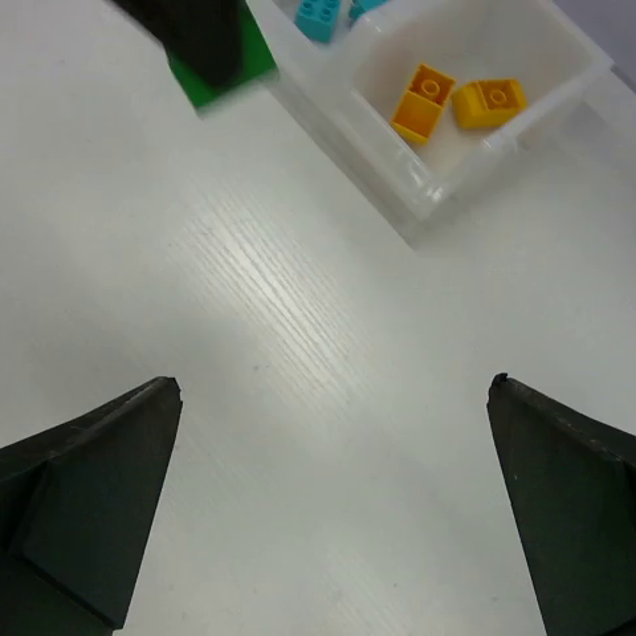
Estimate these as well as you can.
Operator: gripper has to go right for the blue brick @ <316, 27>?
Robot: No
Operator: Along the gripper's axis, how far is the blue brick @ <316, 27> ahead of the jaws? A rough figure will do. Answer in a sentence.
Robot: Moving straight along its axis, the tool tip reaches the level of the blue brick @ <316, 27> after 0.37 metres.
